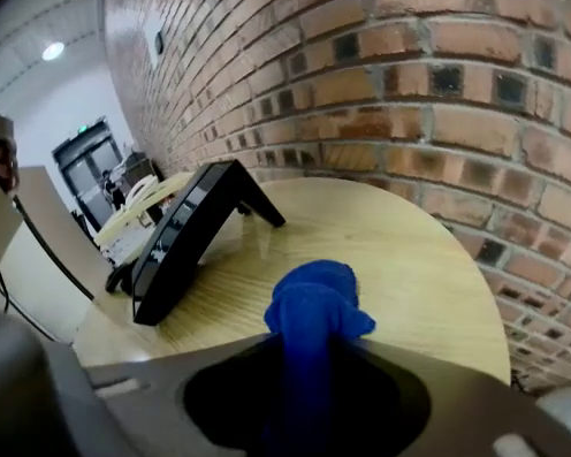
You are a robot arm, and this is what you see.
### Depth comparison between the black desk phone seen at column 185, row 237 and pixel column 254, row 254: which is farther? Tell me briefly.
Pixel column 254, row 254, by depth.

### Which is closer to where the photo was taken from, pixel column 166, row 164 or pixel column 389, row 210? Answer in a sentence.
Pixel column 389, row 210 is closest.

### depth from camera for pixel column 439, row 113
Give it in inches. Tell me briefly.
About 6.2 inches.

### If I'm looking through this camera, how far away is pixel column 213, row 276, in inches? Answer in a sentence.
It's 7.8 inches away.

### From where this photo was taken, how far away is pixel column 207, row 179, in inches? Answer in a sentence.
Pixel column 207, row 179 sits about 7.6 inches away.

